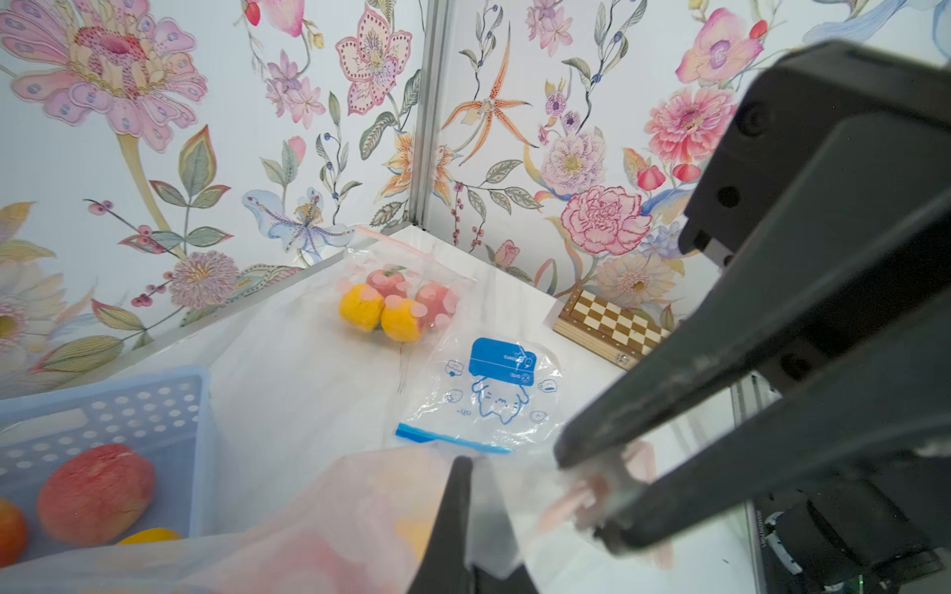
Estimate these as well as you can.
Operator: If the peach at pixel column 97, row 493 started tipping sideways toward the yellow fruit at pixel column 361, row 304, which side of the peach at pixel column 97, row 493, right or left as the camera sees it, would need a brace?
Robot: right
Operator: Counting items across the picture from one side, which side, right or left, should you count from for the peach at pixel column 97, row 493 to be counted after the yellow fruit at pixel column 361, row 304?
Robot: right
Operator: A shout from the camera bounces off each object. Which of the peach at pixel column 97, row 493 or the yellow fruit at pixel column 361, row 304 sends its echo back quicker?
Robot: the peach
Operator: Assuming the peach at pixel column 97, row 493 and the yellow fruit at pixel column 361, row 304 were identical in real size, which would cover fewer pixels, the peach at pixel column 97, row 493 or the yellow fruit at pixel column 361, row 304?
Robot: the yellow fruit
